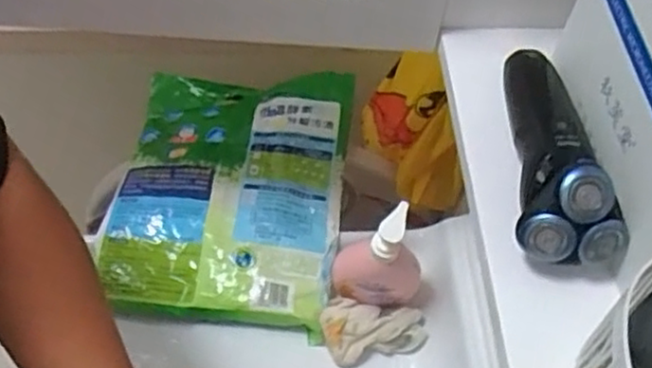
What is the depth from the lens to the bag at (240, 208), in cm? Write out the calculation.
Edge pixels: (310, 73), (310, 345)
Real size across the view ~ 31.3 cm
Size in the image = 345 - 73 = 272 px
Focal length ~ 690 px
Distance = focal length * real size / size in the image = 690 * 31.3 / 272 = 79.4 cm
